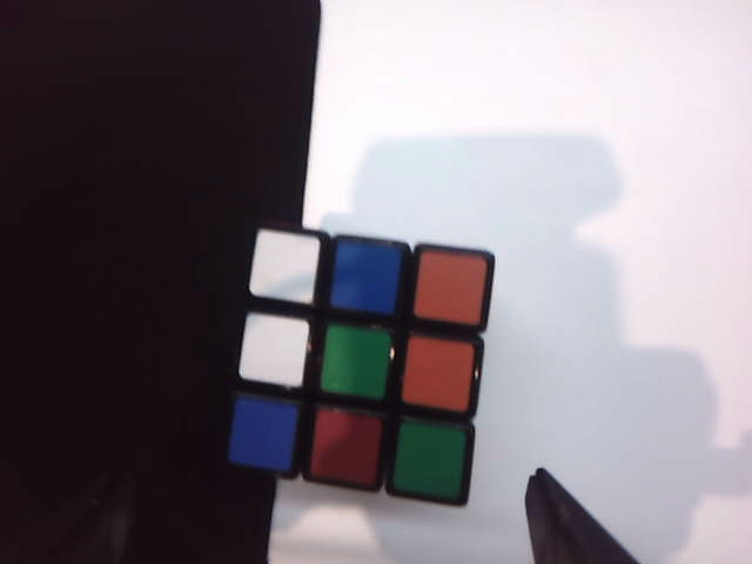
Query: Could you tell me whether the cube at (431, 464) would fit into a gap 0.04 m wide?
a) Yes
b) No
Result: a
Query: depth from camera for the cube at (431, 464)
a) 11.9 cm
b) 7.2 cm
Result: a
